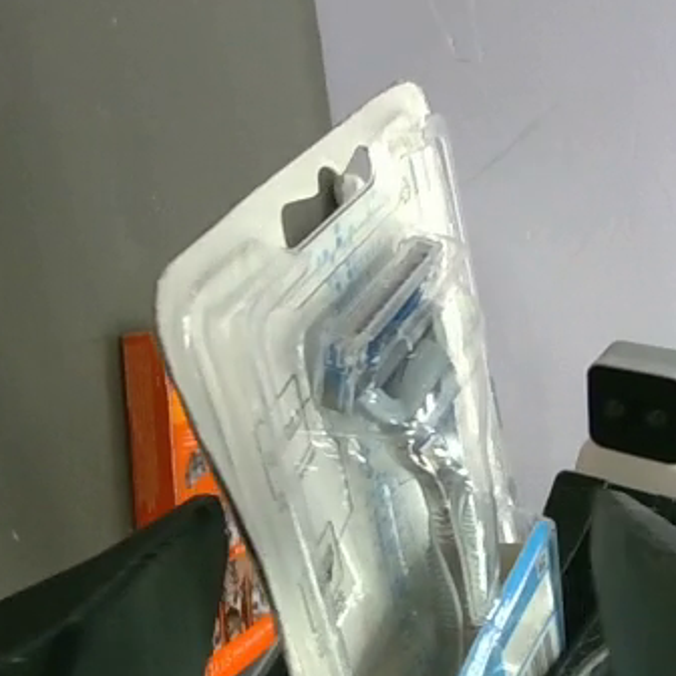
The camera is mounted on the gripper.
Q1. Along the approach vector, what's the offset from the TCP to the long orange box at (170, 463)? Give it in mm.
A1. The gripper's remaining advance to be level with the long orange box at (170, 463) is 129 mm.

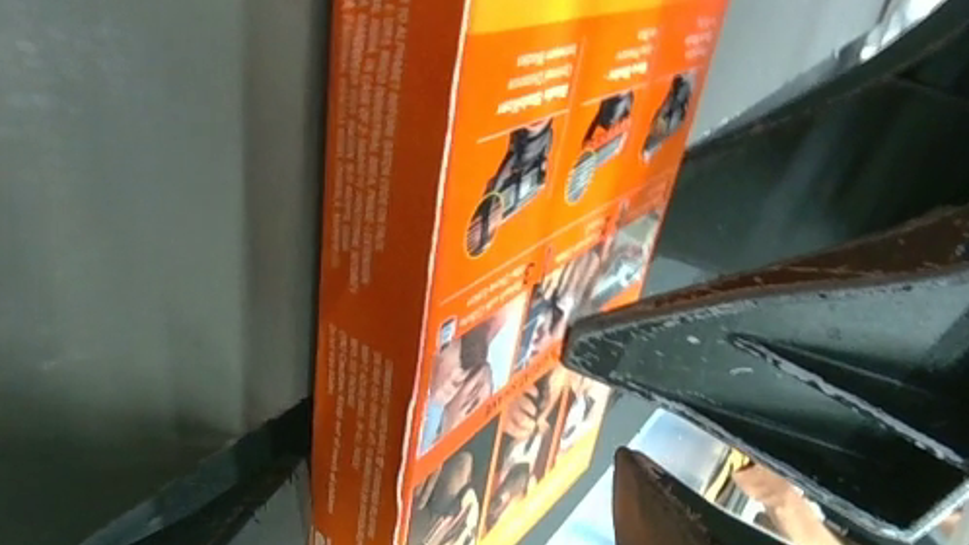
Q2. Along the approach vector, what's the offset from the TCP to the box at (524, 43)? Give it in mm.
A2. The gripper's remaining advance to be level with the box at (524, 43) is 16 mm.

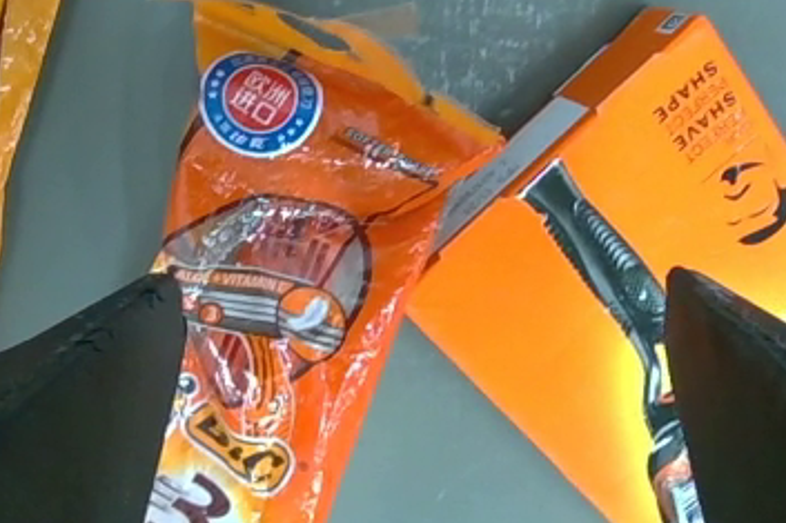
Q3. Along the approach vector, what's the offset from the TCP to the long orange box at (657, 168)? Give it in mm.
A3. The gripper's remaining advance to be level with the long orange box at (657, 168) is 58 mm.

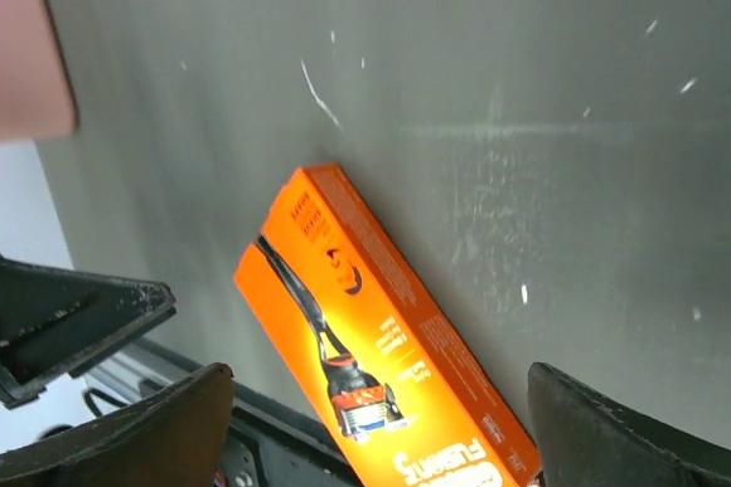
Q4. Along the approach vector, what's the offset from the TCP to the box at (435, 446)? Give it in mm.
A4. The gripper's remaining advance to be level with the box at (435, 446) is 18 mm.

